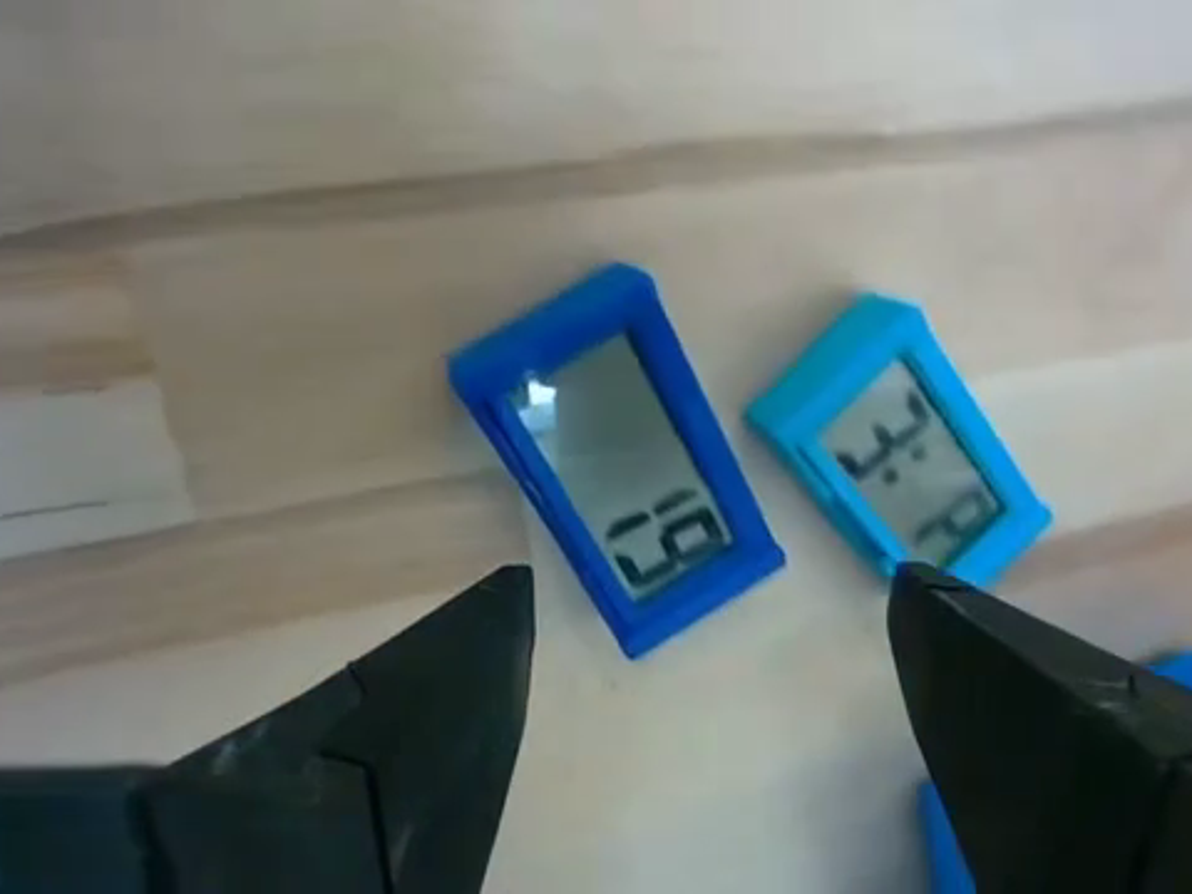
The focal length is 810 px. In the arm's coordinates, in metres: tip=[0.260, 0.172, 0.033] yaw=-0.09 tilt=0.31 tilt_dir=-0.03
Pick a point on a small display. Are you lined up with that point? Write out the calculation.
Small display: pixel (890, 438)
Spot straight below the gripper: (645, 504)
Offset right in the picture: about 0.049 m
Offset up in the picture: about 0.007 m
Picture right, in the arm's axes = (cos(yaw), sin(yaw)) = (cos(-0.09), sin(-0.09)) = (0.996, -0.090)
Picture up, in the arm's axes = (-sin(yaw), cos(yaw)) = (0.090, 0.996)
Move = offset right * picture right + offset up * picture up = 0.049 * (0.996, -0.090) + 0.007 * (0.090, 0.996) = (0.049, 0.003) m
Target = tip + move = (0.260, 0.172) + (0.049, 0.003) = (0.309, 0.175) m
Length of the move = sqrt(0.049^2 + 0.003^2) = 0.049 m
Lined up (within 0.02 m)? 0.049 >= 0.02, so no
